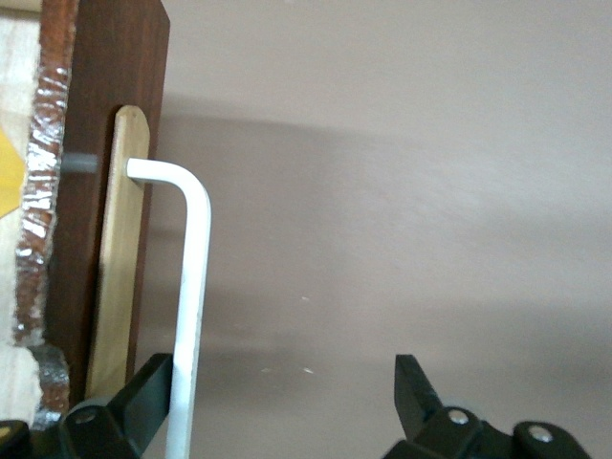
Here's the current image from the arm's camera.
How far are the tips of the gripper jaws from the yellow block at x=10, y=177?
Options: 0.52 m | 0.29 m | 0.16 m
Answer: 0.16 m
How far are the tips of the gripper jaws from the white bar handle at x=191, y=277?
Options: 0.02 m | 0.03 m | 0.01 m | 0.06 m
Answer: 0.06 m
